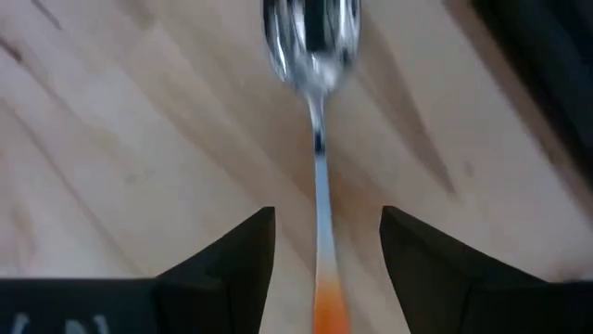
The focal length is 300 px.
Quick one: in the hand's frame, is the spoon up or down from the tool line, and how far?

That's 6.5 centimeters up, gripper frame.

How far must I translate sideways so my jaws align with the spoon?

Around 0.7 centimeters to the left.

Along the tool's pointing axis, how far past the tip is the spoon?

1.9 centimeters in the pointing direction.

